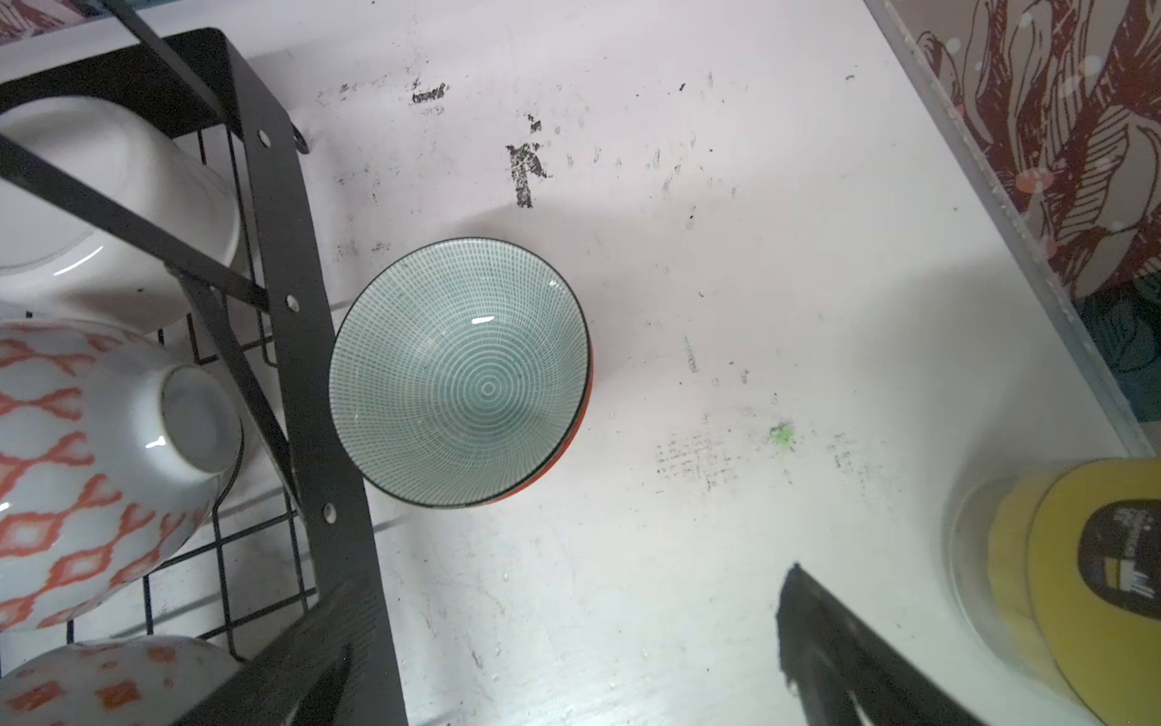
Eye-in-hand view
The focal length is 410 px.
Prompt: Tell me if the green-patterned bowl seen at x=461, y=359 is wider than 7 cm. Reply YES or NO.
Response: YES.

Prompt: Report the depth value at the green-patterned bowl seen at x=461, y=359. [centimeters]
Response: About 20 cm.

